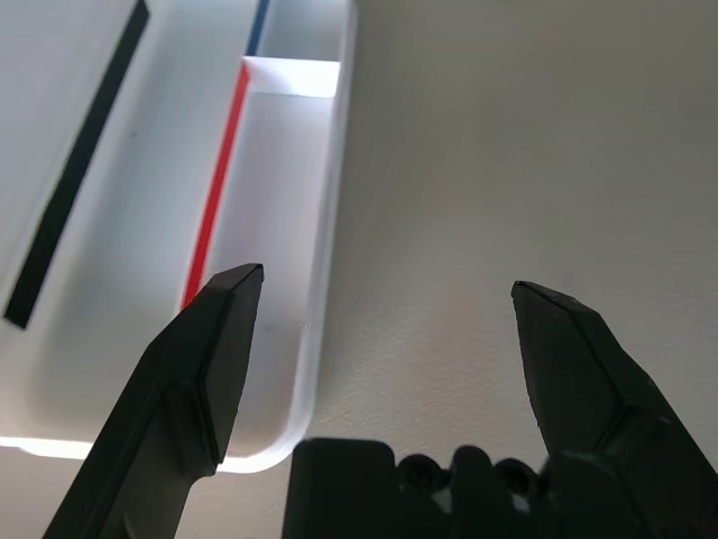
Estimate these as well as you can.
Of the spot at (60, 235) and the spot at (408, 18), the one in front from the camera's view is the spot at (60, 235).
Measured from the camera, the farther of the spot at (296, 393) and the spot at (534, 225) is the spot at (534, 225).
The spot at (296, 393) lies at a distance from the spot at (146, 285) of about 6 cm.
